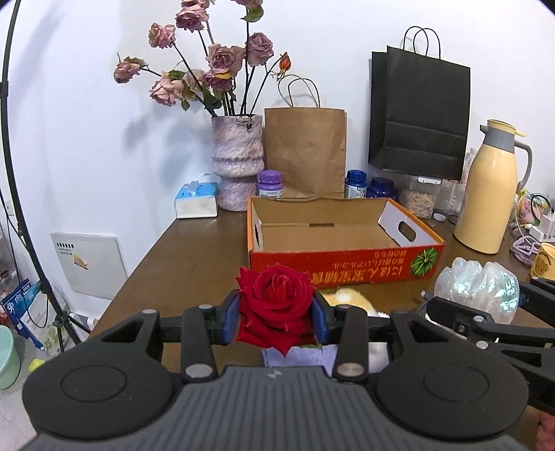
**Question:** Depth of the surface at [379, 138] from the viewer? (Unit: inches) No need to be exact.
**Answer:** The depth is 23 in.

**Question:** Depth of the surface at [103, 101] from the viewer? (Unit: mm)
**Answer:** 620 mm or so.

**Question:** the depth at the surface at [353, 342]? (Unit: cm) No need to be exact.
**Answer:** Estimated at 7 cm.

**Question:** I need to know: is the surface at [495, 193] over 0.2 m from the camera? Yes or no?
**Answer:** yes

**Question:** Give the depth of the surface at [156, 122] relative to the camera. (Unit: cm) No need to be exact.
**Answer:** Maybe 66 cm.

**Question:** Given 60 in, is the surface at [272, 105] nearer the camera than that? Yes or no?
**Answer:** yes

